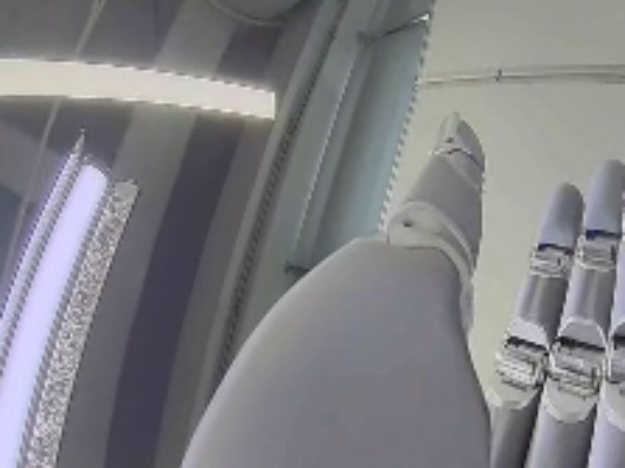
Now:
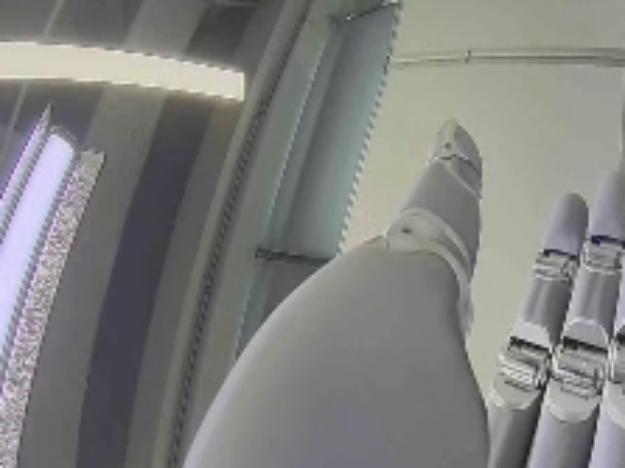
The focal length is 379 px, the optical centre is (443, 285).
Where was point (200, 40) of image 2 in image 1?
[231, 59]
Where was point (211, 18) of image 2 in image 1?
[241, 37]
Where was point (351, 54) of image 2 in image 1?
[380, 73]
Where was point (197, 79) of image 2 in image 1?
[229, 98]
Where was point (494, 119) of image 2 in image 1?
[526, 139]
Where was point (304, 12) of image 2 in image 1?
[332, 31]
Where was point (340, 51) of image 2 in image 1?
[369, 70]
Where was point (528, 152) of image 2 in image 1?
[560, 173]
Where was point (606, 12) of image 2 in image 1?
out of view
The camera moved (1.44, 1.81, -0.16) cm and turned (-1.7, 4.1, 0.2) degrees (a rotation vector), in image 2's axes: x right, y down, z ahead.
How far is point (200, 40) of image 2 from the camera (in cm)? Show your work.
Same point in image 1: (231, 59)
Lens distortion: too large to triangulate
Depth by eye ≈ 183.0 cm
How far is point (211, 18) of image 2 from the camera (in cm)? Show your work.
Same point in image 1: (241, 37)
Lens distortion: too large to triangulate
Depth by eye ≈ 186.2 cm
